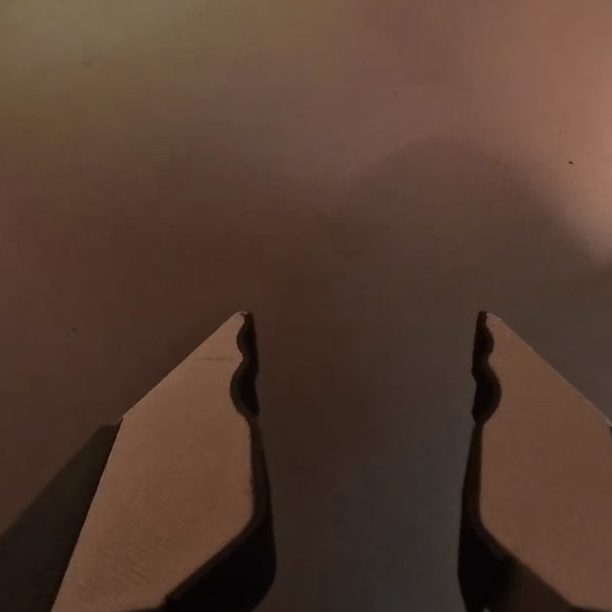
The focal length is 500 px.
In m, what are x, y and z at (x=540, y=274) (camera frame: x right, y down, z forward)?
(0.090, -0.011, 0.181)

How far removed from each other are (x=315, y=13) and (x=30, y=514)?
247mm

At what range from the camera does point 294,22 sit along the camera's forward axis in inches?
9.85

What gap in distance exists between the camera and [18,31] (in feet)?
0.83

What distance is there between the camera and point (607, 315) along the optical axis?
0.17 meters

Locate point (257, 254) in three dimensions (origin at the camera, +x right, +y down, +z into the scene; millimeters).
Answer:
(-16, -17, 192)

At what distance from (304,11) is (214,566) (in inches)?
10.02

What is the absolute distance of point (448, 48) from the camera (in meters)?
0.24

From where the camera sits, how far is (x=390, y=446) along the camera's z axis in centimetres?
15.5

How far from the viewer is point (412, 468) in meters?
0.15

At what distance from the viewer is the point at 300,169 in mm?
210

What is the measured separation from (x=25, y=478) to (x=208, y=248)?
0.315 feet

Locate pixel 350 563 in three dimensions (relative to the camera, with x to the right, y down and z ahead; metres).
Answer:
(0.014, 0.078, 0.139)

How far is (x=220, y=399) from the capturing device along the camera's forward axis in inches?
3.91

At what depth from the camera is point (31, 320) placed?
18.5 cm
